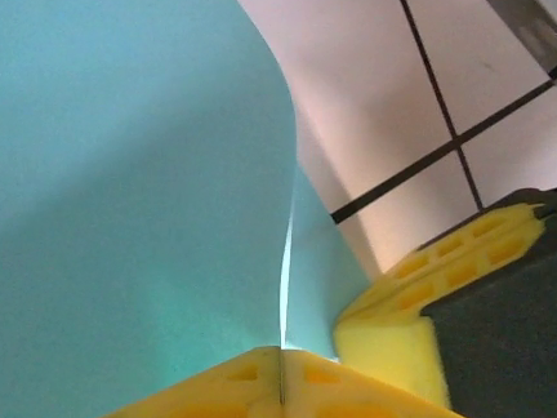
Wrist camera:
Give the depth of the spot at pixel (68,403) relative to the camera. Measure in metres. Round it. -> Maybe 0.11 meters.
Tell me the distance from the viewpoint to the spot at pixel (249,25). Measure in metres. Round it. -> Maybe 0.14 meters.
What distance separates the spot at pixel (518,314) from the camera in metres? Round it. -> 0.11 meters from the camera.
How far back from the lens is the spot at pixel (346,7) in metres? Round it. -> It's about 0.17 meters away.
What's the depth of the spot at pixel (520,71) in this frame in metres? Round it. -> Close to 0.22 meters.
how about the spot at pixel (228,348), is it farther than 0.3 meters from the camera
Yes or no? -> No.
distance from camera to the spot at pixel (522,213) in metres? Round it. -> Close to 0.13 meters.
